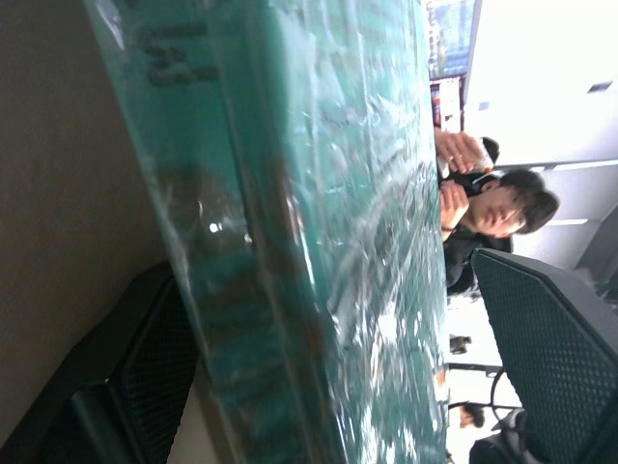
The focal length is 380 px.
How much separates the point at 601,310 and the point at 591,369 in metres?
0.01

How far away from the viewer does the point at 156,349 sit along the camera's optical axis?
6.7 cm

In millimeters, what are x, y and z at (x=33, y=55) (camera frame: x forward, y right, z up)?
(66, -49, 31)

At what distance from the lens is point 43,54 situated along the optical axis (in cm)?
6.8

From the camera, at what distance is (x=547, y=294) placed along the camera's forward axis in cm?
7.1

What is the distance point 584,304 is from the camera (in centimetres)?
6.6

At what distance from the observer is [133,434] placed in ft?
0.20

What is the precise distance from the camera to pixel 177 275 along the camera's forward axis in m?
0.06

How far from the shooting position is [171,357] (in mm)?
72

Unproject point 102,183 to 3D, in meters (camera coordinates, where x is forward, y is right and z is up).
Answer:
(0.078, -0.042, 0.010)

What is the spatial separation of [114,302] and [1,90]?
0.04 m

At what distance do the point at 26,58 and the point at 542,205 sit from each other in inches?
42.68

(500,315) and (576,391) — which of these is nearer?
(576,391)

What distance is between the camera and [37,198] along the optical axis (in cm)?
6.7

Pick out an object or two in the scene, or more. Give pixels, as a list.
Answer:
- seated person [483, 207]
